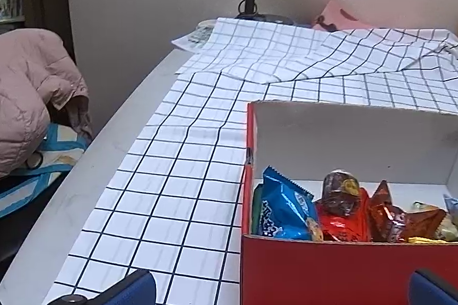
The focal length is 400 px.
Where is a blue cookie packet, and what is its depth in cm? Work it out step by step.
Location: (288, 213)
Endpoints: (260, 200), (315, 207)
Apparent size = sqrt((315 - 260)^2 + (207 - 200)^2) = 55 px
True size ≈ 4.7 cm
Depth = focal length * true size / apparent size = 400 * 4.7 / 55 = 34.2 cm
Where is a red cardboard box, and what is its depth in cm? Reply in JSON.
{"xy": [426, 156], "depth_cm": 49.2}
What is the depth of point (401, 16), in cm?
108.5
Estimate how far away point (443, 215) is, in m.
0.390
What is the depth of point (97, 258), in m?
0.376
